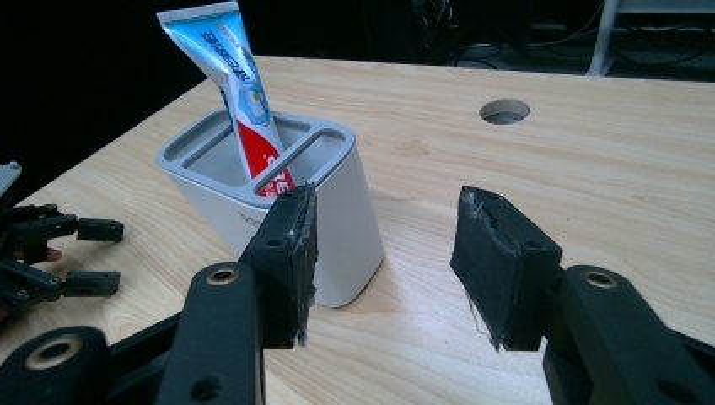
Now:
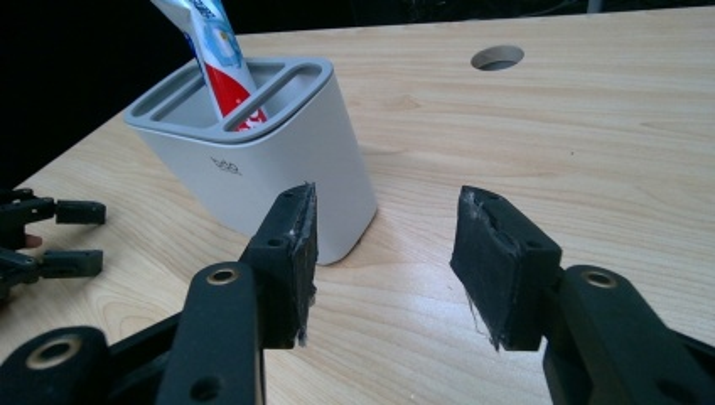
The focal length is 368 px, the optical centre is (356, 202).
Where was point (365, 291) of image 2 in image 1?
[368, 337]
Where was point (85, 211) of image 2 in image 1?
[104, 230]
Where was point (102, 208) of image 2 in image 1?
[120, 227]
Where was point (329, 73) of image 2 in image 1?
[352, 143]
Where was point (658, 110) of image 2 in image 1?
[649, 184]
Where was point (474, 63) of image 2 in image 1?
[482, 113]
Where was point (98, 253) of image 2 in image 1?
[116, 275]
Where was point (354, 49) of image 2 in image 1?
[369, 85]
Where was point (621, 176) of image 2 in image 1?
[611, 247]
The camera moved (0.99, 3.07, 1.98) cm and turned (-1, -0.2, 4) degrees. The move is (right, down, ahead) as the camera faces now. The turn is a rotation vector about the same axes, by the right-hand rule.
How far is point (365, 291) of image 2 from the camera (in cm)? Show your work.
Same point in image 1: (368, 337)
Lens distortion: small
Corrected for the turn = (368, 337) rotated by (1, 0.2, -4) degrees = (378, 329)
Shift in y = 329 - 291 = 38 px
Pixels from centre = 329 - 202 = 127 px
Depth = (focal length * move down - pixels from centre * move ahead) / shift = (368 * 3.07 - 127 * 1.98) / 38 = (1129.76 - 251.46) / 38 = 878.3 / 38 = 23.1 cm
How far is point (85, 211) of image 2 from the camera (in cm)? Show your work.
Same point in image 1: (104, 230)
Lens distortion: small
Corrected for the turn = (104, 230) rotated by (1, 0.2, -4) degrees = (109, 241)
Shift in y = 241 - 211 = 30 px
Pixels from centre = 241 - 202 = 39 px
Depth = (focal length * move down - pixels from centre * move ahead) / shift = (368 * 3.07 - 39 * 1.98) / 30 = (1129.76 - 77.22) / 30 = 1052.54 / 30 = 35.1 cm
